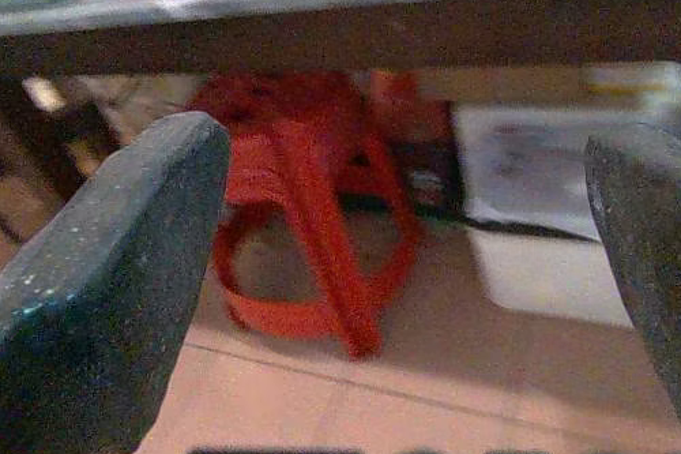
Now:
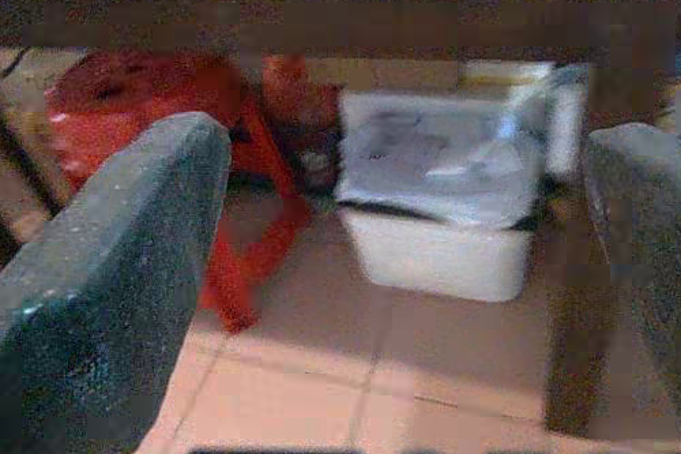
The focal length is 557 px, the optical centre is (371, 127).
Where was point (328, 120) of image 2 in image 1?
[440, 137]
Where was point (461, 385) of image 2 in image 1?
[614, 419]
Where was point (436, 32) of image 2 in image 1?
[656, 31]
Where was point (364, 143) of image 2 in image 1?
[489, 159]
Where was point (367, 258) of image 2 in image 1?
[494, 280]
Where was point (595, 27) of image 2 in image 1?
out of view
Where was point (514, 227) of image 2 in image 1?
hidden
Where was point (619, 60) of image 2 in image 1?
out of view
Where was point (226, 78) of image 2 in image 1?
[350, 96]
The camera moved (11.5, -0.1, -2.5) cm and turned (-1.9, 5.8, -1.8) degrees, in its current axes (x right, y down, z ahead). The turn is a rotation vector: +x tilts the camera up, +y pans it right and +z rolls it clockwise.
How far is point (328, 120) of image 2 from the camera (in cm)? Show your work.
Match in image 1: (440, 137)
Lens distortion: small
With the camera's turn undone = (440, 137) rotated by (1.9, -5.8, 1.8) degrees = (383, 120)
Parallax in x = 383 − 328 = 55 px
Pixels from centre = 383 − 371 = 12 px
Depth = (focal length × move right − pixels from centre × move ahead) ÷ parallax = (557 × 11.5 − 12 × (-2.5)) ÷ 55 = (6405.5 − (-30)) ÷ 55 = 6435.5 ÷ 55 = 117.0 cm
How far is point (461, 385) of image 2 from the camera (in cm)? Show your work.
Match in image 1: (614, 419)
Lens distortion: small
With the camera's turn undone = (614, 419) rotated by (1.9, -5.8, 1.8) degrees = (538, 392)
Parallax in x = 538 − 461 = 77 px
Pixels from centre = 538 − 371 = 167 px
Depth = (focal length × move right − pixels from centre × move ahead) ÷ parallax = (557 × 11.5 − 167 × (-2.5)) ÷ 77 = (6405.5 − (-417.5)) ÷ 77 = 6823 ÷ 77 = 88.6 cm
